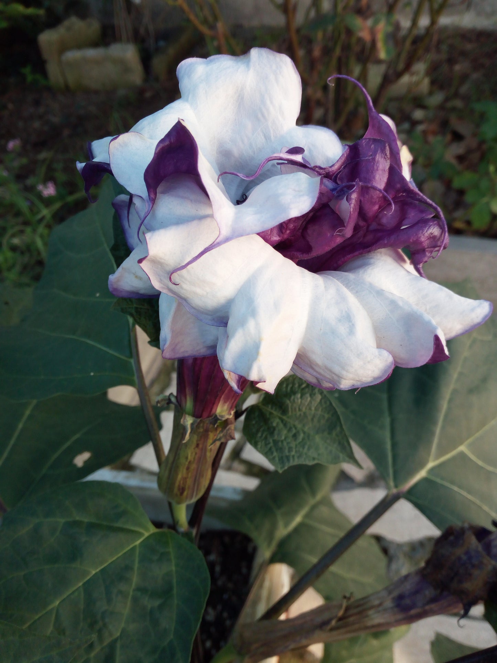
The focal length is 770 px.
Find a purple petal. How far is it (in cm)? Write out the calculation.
Location: (377, 124)
Edge pixels: (341, 73), (401, 171)
Apparent size = √((401 - 341)² + (171 - 73)²) = 115 px
Physical size ≈ 3.4 cm
Depth = focal length · physical size / apparent size = 770 · 3.4 / 115 = 22.8 cm
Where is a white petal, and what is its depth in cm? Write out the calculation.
Location: (267, 309)
Edge pixels: (146, 237), (386, 376)
Apparent size = √((386 - 146)² + (376 - 237)²) = 277 px
Physical size ≈ 7.7 cm
Depth = focal length · physical size / apparent size = 770 · 7.7 / 277 = 21.4 cm
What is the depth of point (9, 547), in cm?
28.0
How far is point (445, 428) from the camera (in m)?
0.34
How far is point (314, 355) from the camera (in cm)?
21.7
